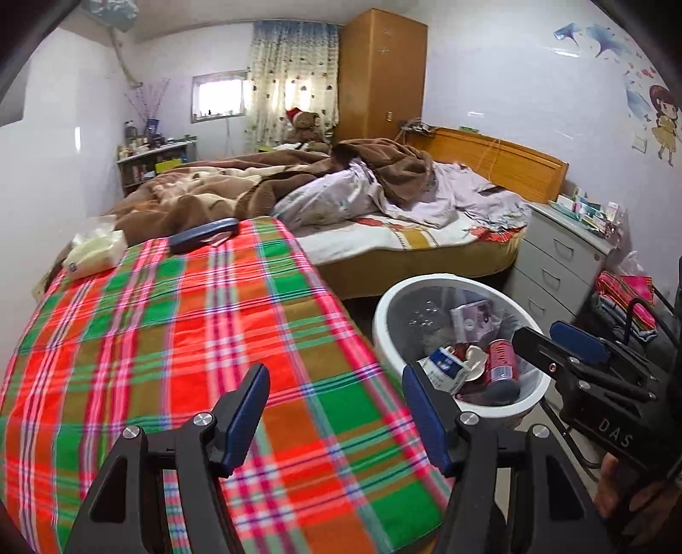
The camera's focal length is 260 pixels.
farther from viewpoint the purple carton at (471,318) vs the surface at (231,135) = surface at (231,135)
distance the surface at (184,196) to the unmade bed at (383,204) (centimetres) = 69
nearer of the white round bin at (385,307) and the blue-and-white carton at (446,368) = blue-and-white carton
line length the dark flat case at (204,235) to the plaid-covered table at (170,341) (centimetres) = 25
